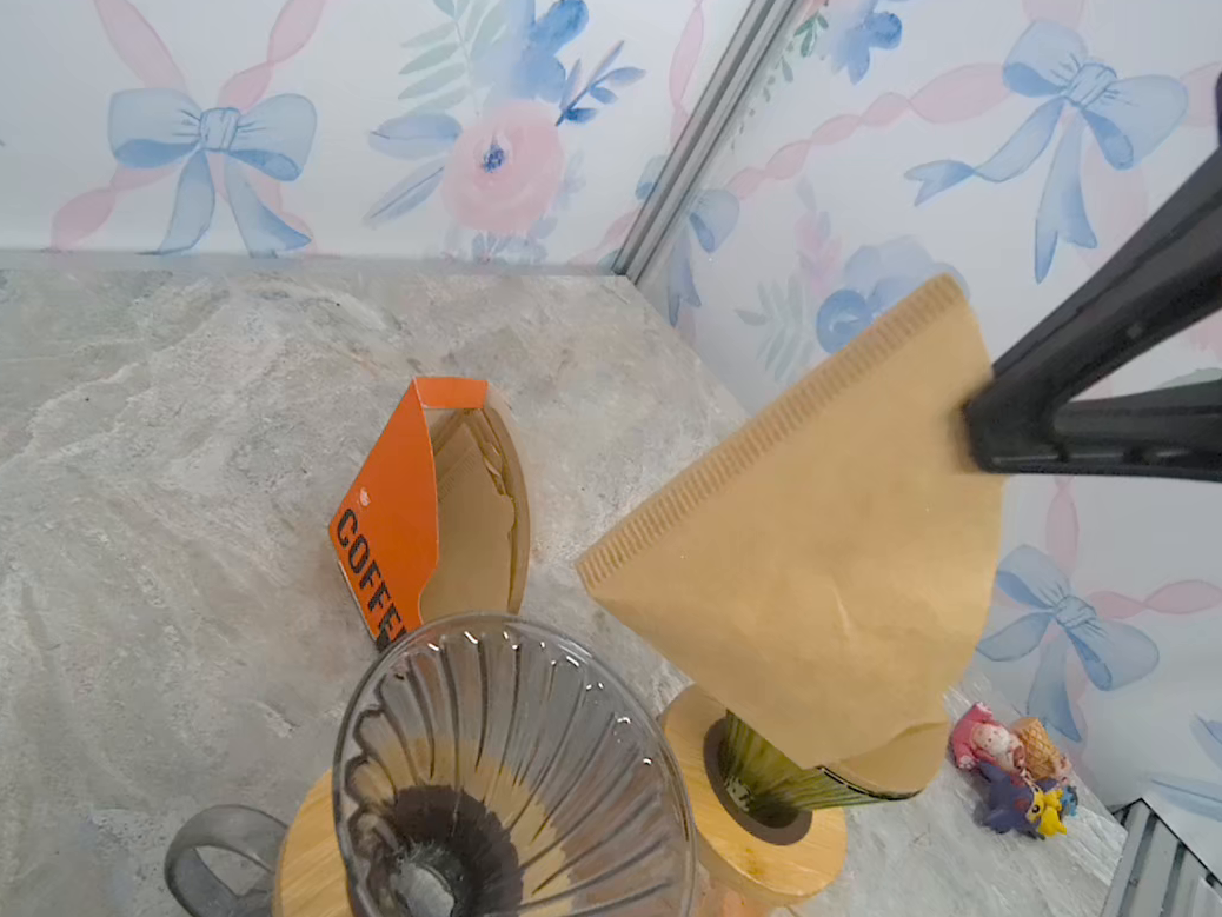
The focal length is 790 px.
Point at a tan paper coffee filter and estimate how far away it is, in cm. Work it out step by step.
Pixel: (802, 572)
Opposite edges: (756, 417), (962, 671)
Size in pixels = √((962 − 756)² + (671 − 417)²) = 327 px
Real size ≈ 8.0 cm
Distance from the camera = focal length × real size / size in pixels = 790 × 8.0 / 327 = 19.3 cm
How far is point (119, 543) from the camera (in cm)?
40.6
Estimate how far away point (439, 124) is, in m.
0.667
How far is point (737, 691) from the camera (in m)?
0.209
